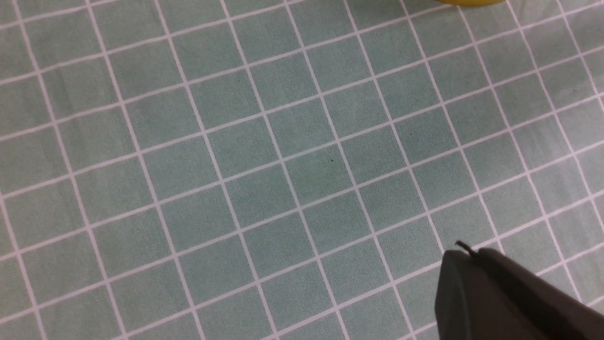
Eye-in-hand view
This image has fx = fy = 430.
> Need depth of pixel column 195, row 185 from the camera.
Roughly 32.1 centimetres
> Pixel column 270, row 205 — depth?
Roughly 32.8 centimetres
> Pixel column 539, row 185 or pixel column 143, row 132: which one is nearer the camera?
Pixel column 143, row 132
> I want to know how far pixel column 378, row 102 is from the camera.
Roughly 35.6 centimetres
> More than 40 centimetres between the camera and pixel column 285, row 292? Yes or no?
No
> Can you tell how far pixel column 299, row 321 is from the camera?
Roughly 32.0 centimetres
